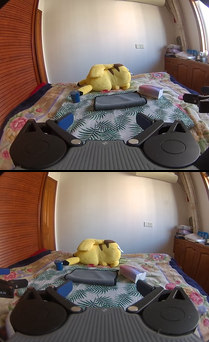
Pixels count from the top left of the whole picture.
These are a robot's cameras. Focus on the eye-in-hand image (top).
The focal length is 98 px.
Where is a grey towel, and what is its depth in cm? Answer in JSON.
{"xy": [119, 102], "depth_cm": 54.2}
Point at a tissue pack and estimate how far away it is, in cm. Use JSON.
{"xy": [151, 91], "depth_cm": 57.2}
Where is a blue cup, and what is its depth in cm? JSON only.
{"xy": [74, 96], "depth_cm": 57.9}
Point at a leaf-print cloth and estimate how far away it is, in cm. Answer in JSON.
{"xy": [99, 125], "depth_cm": 38.5}
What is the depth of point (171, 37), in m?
1.532
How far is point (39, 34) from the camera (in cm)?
133.8
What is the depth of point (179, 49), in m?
1.361
